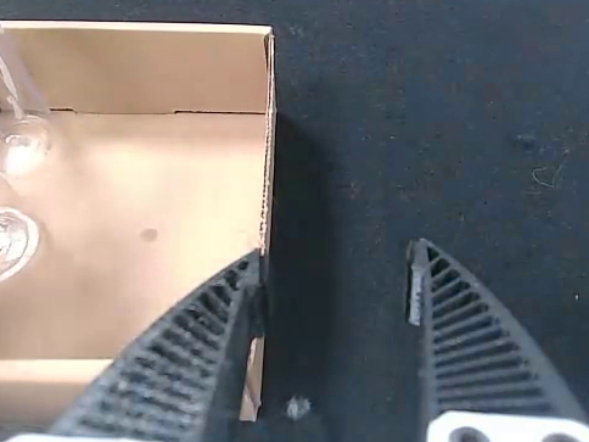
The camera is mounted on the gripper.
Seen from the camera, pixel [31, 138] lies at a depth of 0.24 m.
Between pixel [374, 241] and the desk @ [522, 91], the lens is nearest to pixel [374, 241].
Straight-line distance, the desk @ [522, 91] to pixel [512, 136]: 0.03 m.
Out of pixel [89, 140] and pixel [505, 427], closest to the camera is pixel [505, 427].
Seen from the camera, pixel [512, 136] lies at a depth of 0.25 m.
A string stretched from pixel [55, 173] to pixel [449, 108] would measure 0.18 m.
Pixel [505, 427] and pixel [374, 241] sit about 0.14 m from each other.
